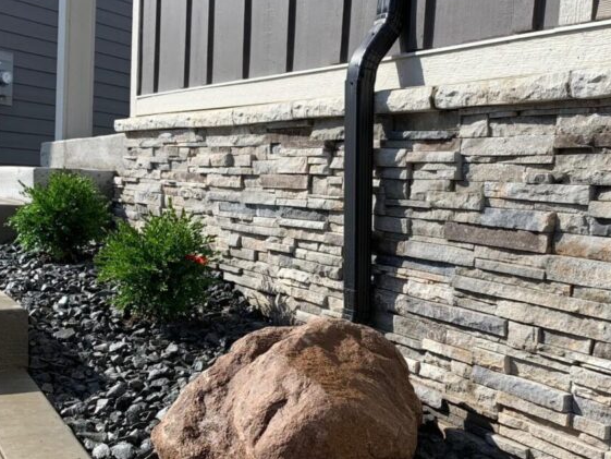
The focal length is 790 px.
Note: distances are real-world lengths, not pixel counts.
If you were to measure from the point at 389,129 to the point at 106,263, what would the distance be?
1.54 m

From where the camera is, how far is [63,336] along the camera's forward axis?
12.0ft

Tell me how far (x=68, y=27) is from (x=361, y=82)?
4174 mm

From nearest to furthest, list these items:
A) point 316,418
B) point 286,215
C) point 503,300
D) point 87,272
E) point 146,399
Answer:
point 316,418 → point 503,300 → point 146,399 → point 286,215 → point 87,272

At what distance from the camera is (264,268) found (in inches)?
156

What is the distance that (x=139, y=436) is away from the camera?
109 inches

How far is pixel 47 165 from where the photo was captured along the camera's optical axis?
6.80 meters

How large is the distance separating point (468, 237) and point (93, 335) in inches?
74.9

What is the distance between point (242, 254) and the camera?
4.15 metres

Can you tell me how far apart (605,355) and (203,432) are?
3.95 ft

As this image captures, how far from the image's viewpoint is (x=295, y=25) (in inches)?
152

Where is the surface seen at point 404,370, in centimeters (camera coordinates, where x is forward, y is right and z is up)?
(257, 33, -47)

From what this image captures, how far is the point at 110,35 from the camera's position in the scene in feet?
34.4

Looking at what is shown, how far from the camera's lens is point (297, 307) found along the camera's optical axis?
12.1ft

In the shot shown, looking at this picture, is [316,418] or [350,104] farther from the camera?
[350,104]

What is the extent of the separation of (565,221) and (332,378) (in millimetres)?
852

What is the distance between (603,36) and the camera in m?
2.35

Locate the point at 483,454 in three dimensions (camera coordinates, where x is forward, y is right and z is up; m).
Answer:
(2.54, 0.59, -0.75)

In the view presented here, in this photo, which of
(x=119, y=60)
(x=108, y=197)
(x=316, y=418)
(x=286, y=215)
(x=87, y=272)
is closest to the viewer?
(x=316, y=418)

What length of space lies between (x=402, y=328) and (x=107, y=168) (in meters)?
3.34

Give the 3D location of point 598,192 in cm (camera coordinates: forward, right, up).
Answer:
(227, 85, 11)

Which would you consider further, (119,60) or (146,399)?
(119,60)

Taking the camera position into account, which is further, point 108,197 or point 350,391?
point 108,197
